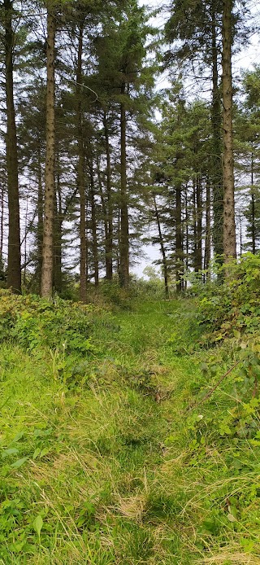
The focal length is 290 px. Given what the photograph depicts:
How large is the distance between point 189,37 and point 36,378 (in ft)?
29.4

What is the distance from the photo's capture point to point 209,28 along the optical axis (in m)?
7.56

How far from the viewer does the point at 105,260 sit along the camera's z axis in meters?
17.5

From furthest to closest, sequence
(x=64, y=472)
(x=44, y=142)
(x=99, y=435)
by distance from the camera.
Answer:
(x=44, y=142) → (x=99, y=435) → (x=64, y=472)

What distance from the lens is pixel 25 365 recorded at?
355 centimetres

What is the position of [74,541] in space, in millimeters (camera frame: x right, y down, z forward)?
(-281, 1308, 1491)

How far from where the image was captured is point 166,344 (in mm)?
5020

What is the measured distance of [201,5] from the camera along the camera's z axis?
7160 millimetres

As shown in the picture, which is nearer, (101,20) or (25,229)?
(101,20)

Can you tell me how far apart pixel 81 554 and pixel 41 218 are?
567 inches

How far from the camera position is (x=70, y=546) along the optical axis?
1.45m

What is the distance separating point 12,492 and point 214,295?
12.9 feet

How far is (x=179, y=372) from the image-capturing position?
365 cm

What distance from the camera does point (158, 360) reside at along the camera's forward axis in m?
4.27

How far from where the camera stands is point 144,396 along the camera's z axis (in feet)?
10.3

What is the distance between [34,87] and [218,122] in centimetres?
698

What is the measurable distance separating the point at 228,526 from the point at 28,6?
33.4 ft

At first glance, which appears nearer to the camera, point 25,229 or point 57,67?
point 57,67

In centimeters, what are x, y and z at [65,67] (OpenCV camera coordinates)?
(-203, -671, 925)

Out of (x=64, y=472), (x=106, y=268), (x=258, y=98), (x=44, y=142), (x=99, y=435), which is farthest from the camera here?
(x=106, y=268)

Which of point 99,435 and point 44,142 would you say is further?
point 44,142

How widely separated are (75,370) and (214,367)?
160 centimetres

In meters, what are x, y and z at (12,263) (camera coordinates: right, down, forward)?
(-3.92, -0.64, 9.84)
